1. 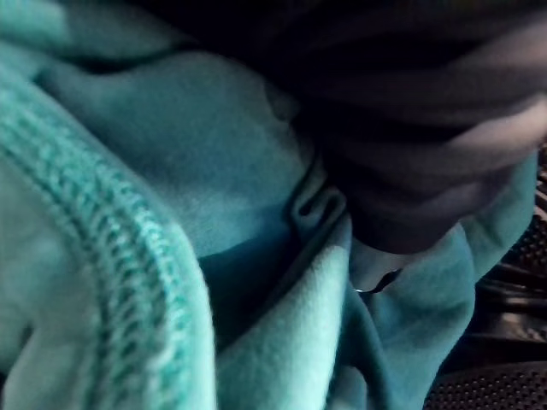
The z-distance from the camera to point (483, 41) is 0.059 meters.
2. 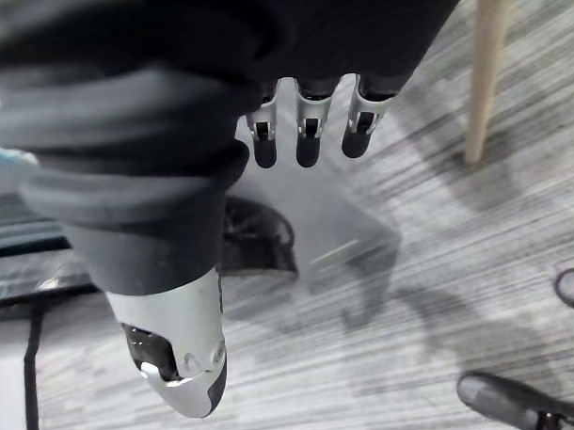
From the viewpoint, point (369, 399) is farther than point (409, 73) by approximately 0.462 meters.
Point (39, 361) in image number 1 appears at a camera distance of 0.067 meters.
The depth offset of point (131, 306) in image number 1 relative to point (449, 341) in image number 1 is -0.037 meters.
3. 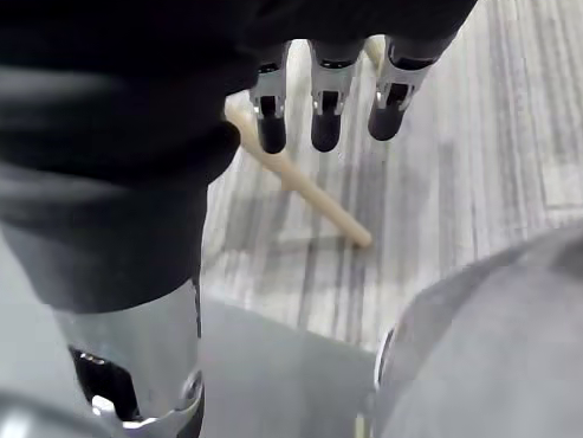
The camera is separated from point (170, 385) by 0.073 meters.
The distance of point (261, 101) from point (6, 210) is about 0.125 meters.
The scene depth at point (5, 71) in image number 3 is 0.044 meters.
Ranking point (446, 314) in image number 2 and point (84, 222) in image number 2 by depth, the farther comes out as point (446, 314) in image number 2.
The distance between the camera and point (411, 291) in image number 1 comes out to 0.106 meters.
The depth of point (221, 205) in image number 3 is 0.955 meters.
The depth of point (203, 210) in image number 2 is 0.066 meters.
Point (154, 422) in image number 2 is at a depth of 0.853 meters.
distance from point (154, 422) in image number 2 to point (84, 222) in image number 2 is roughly 1.094 meters
